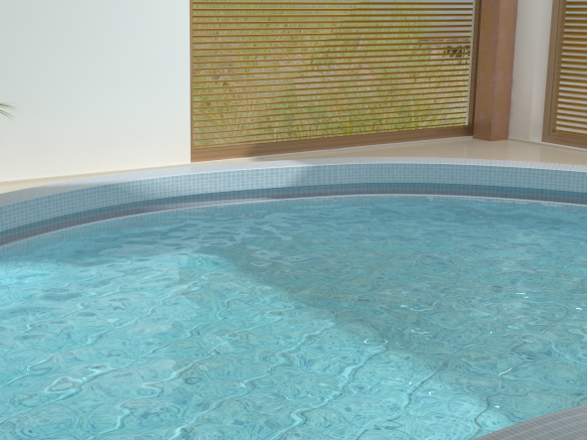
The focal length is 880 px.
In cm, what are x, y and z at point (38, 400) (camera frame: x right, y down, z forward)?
(-124, 88, 420)

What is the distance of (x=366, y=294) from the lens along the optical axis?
5.93 m

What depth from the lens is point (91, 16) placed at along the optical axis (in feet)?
26.8

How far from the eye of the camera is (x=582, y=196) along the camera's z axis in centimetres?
881

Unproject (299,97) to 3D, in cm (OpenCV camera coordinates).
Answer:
(11, -228, 1642)

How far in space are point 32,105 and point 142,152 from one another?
123cm

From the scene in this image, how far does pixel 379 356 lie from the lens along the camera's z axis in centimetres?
489

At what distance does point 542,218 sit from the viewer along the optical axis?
8.20 m

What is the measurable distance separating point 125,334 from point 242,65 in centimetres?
1186

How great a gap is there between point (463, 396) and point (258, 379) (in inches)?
39.9

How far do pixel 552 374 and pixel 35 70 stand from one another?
540 centimetres

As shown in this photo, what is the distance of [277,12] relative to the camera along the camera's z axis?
16.1 meters

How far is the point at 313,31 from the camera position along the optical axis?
52.9 ft

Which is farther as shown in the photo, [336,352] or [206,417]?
[336,352]

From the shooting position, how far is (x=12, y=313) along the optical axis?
17.7ft

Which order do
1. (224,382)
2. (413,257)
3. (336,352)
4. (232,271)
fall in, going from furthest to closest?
(413,257) → (232,271) → (336,352) → (224,382)

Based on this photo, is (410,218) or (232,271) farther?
(410,218)

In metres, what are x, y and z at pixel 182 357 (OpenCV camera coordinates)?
(-0.61, 0.75, 4.79)

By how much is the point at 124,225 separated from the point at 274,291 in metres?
2.18

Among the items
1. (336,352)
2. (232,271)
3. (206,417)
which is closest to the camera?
(206,417)

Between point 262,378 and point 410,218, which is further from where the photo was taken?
point 410,218

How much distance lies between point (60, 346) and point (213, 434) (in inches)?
53.8

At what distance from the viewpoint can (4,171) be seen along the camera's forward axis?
26.2 feet
